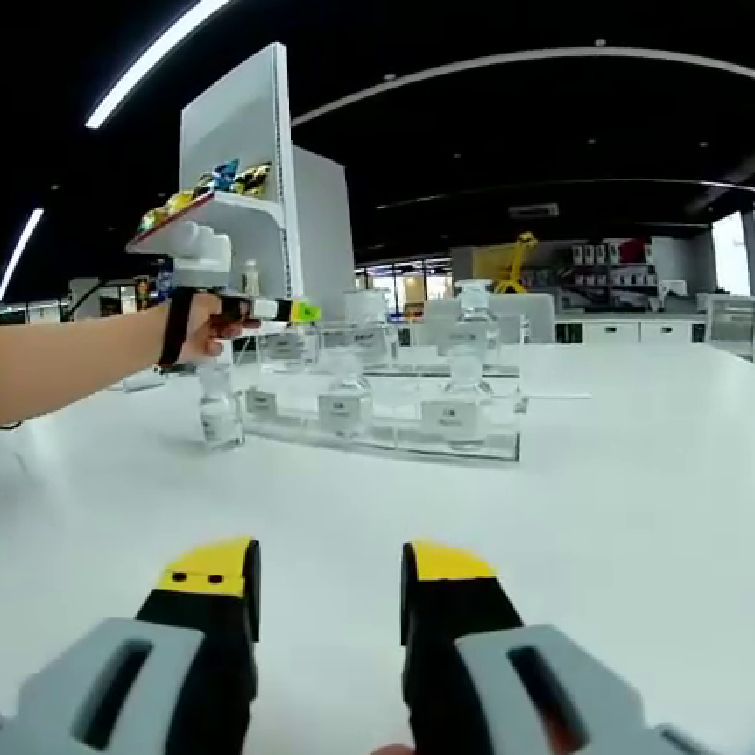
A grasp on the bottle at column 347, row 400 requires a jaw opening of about 4.8 cm.
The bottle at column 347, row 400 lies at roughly 36.3 cm from the camera.
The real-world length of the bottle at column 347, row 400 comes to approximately 9.1 cm.
